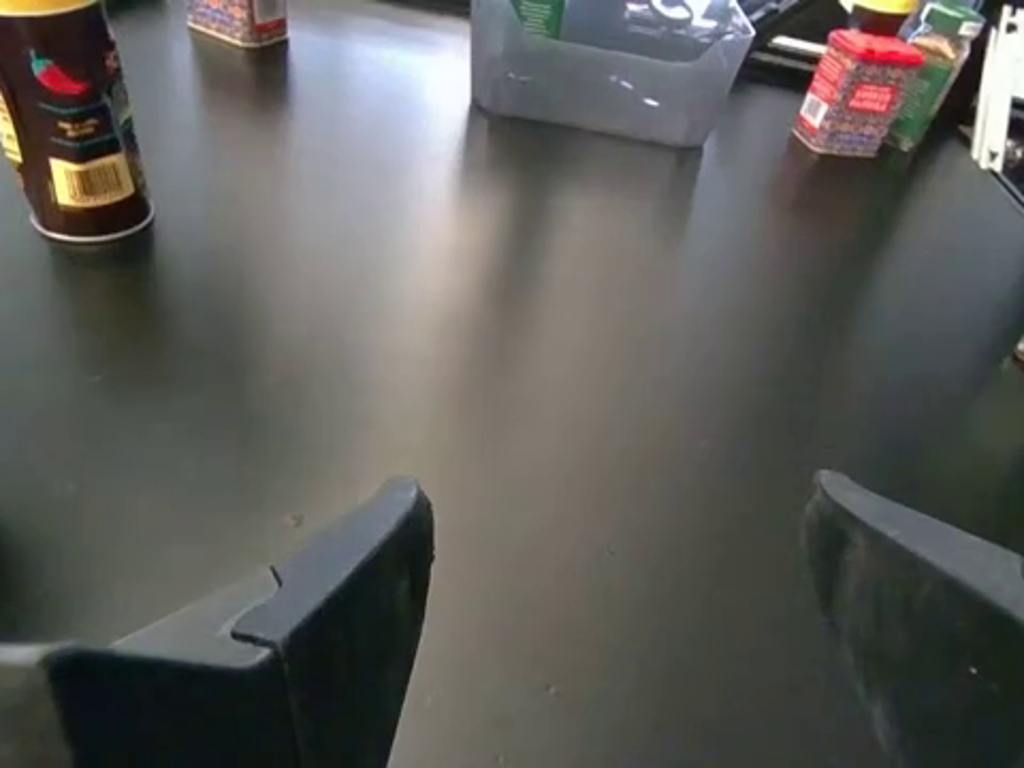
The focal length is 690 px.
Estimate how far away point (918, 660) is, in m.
0.08
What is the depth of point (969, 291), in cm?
49.5
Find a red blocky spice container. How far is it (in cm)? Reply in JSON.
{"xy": [871, 62], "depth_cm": 59.3}
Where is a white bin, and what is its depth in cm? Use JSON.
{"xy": [557, 82], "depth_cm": 55.2}
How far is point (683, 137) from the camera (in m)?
0.58
